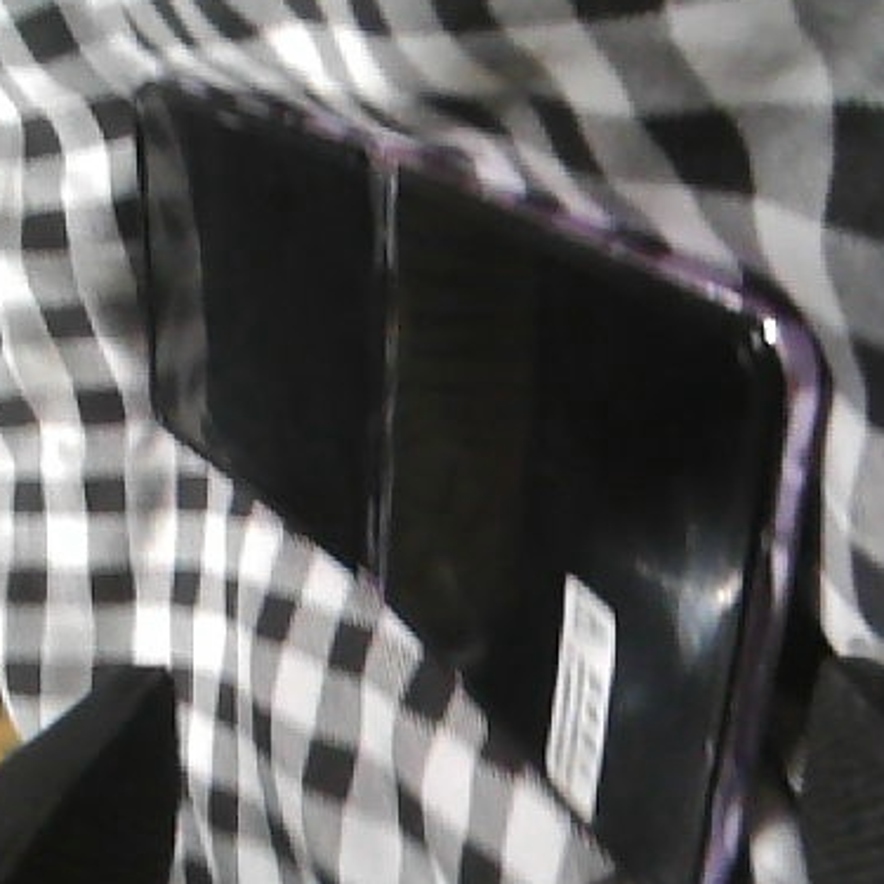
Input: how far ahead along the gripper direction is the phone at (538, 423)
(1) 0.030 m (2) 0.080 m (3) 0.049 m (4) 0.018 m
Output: (1)
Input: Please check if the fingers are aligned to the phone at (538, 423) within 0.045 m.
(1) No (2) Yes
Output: (2)
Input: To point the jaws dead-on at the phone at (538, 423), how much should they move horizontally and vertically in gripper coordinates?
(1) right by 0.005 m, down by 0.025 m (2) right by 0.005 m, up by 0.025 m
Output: (2)
